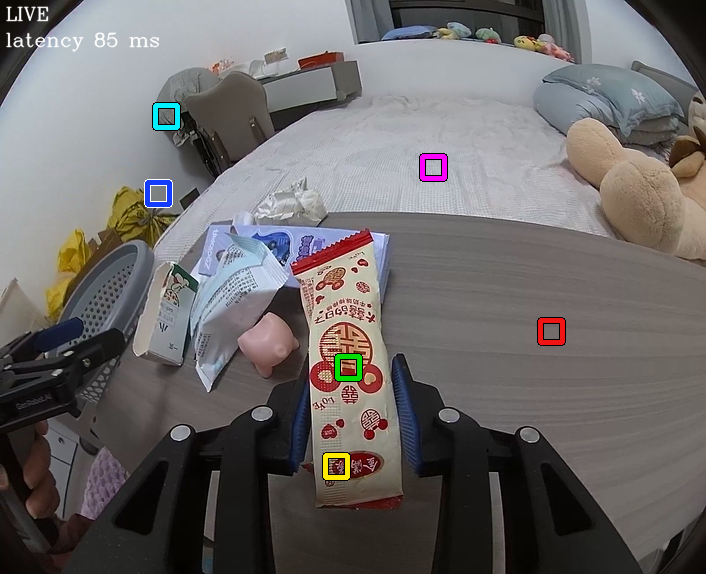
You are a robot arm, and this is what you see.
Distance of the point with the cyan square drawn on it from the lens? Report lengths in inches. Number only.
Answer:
38.7
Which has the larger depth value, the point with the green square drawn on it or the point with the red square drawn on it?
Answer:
point with the red square drawn on it
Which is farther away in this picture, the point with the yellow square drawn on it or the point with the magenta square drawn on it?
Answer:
point with the magenta square drawn on it
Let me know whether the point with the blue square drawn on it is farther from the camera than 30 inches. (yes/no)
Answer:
Yes.
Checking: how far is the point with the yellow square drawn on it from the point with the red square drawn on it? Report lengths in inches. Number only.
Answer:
6.5
